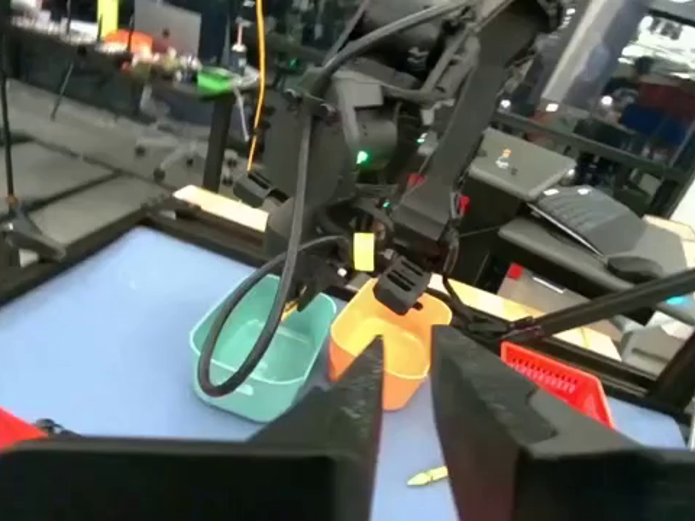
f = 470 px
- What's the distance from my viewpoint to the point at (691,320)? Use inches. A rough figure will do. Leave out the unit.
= 29
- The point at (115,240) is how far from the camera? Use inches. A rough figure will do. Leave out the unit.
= 23
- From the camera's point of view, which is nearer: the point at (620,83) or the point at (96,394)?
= point at (96,394)
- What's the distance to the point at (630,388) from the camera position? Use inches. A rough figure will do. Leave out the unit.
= 23
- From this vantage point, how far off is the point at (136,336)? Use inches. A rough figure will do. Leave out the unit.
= 18
